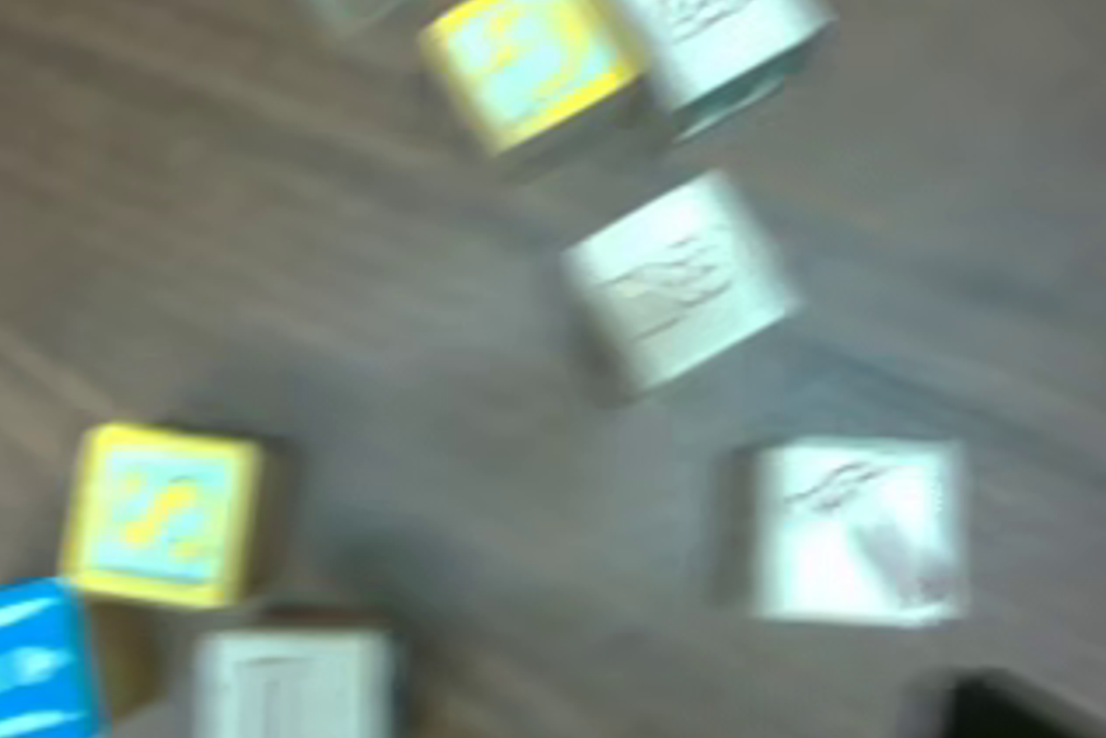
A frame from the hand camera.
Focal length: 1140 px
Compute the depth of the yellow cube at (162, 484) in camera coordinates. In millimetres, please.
208 millimetres or so.
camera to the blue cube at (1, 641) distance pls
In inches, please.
It's 8.1 inches away.
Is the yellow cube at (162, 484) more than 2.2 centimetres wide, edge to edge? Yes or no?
yes
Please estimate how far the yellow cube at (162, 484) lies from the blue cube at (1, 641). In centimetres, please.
I'd say 4.0 centimetres.
